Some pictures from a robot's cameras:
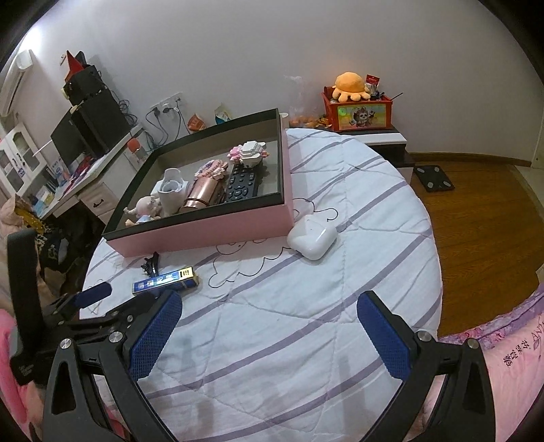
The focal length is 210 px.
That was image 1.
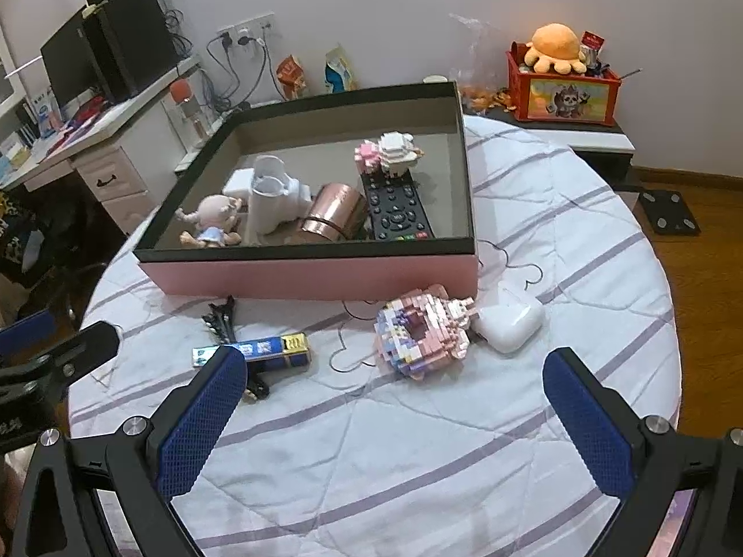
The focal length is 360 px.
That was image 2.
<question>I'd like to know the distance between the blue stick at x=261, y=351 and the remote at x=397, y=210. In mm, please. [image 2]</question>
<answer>Around 148 mm</answer>
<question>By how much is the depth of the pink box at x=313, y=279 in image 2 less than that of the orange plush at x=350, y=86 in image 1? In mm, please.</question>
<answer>495 mm</answer>
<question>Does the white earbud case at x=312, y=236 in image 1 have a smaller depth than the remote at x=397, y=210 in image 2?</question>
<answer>Yes</answer>
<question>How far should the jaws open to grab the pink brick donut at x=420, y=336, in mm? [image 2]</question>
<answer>Around 64 mm</answer>
